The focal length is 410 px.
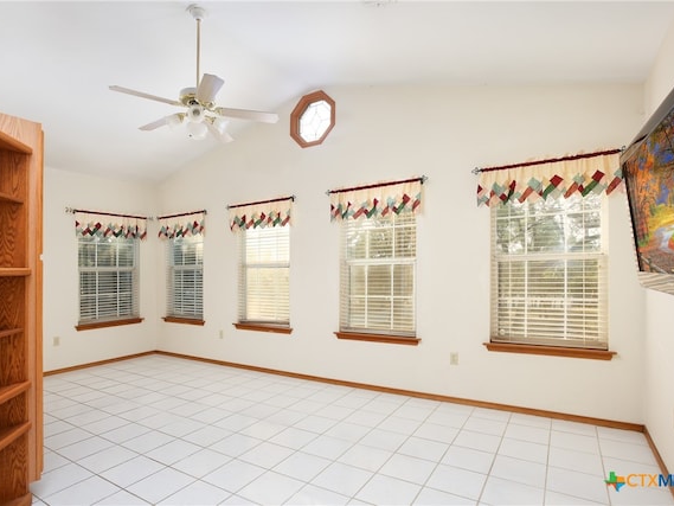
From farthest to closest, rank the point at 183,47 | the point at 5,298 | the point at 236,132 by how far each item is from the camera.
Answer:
the point at 236,132 > the point at 183,47 > the point at 5,298

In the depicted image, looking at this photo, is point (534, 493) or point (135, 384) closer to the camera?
point (534, 493)

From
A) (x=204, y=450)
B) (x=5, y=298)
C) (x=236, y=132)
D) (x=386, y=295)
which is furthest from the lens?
(x=236, y=132)

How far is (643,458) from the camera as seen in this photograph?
2806 millimetres

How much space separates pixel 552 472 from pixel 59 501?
2.92 m

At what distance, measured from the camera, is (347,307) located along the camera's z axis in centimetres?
456

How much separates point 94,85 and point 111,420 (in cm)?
296

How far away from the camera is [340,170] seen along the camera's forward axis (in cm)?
454

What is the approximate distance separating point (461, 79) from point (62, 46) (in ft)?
10.9

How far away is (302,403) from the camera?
392 centimetres

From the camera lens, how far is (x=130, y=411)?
3.68 metres

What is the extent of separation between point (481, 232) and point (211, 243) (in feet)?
11.6

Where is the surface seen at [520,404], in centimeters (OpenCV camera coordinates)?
(159, 132, 363)

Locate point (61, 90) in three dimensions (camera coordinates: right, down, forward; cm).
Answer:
(-248, -146, 365)

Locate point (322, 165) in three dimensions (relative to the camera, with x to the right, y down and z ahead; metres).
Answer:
(-0.16, -0.99, 4.65)

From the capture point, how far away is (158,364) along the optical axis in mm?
5524

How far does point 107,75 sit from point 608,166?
4.25 meters

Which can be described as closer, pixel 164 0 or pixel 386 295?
pixel 164 0

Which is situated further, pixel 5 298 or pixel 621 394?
pixel 621 394

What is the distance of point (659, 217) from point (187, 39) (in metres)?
3.45

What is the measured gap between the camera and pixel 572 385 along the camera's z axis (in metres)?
3.44

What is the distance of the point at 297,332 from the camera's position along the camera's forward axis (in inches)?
189

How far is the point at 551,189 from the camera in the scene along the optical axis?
11.3 ft
